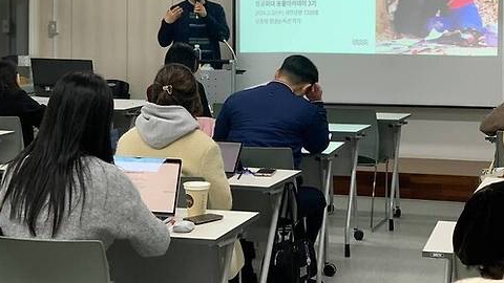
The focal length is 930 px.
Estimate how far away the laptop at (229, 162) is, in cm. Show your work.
Opposite edges: (218, 142), (228, 177)
Actual size ~ 17.0 cm
Size in pixels = sqrt((228 - 218)**2 + (177 - 142)**2) = 36 px
Distance from the camera = focal length * actual size / size in pixels = 930 * 17.0 / 36 = 439.2 cm
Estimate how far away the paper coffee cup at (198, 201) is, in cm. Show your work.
Opposite edges: (196, 180), (196, 216)
Actual size ~ 12.7 cm
Size in pixels = 216 - 180 = 36 px
Distance from the camera = focal length * actual size / size in pixels = 930 * 12.7 / 36 = 328.1 cm
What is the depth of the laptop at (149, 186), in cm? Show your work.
Opposite edges: (115, 163), (181, 163)
Actual size ~ 22.9 cm
Size in pixels = 181 - 115 = 66 px
Distance from the camera = focal length * actual size / size in pixels = 930 * 22.9 / 66 = 322.7 cm
